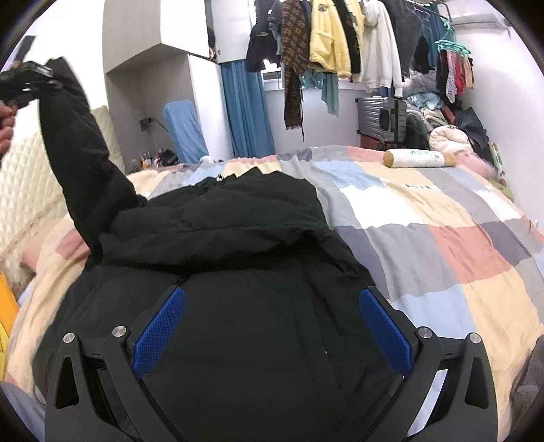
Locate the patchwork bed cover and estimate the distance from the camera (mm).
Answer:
[424, 231], 359 mm

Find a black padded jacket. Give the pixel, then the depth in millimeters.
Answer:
(238,238), 292 millimeters

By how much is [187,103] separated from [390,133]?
1.59 metres

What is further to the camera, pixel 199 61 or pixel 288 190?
pixel 199 61

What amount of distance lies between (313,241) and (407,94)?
2066 mm

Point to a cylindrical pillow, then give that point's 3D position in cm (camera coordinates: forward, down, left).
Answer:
(419, 158), at (62.9, -26.4, -57.9)

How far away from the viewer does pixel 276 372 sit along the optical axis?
17.1cm

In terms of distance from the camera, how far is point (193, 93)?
1127 millimetres

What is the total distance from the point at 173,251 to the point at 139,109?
4.699ft

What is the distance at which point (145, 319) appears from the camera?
7.5 cm

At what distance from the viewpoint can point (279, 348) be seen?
0.649ft

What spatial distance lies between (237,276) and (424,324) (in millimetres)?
282

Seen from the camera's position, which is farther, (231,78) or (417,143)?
(231,78)

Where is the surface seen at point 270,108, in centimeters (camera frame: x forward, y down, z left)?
(190.7, -121.2, -0.9)

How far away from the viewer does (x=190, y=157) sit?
1.09 meters

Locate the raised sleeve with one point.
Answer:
(82, 153)

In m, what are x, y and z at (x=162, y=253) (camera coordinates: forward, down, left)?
(0.307, 0.044, 0.175)

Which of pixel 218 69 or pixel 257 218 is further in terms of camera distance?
pixel 218 69

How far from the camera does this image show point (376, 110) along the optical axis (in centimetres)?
145.4

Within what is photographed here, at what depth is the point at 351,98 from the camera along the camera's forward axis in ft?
5.83

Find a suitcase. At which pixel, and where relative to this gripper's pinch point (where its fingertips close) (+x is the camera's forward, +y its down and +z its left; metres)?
[379, 120], offset (1.312, -0.951, -0.941)

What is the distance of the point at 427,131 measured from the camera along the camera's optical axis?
128.3cm
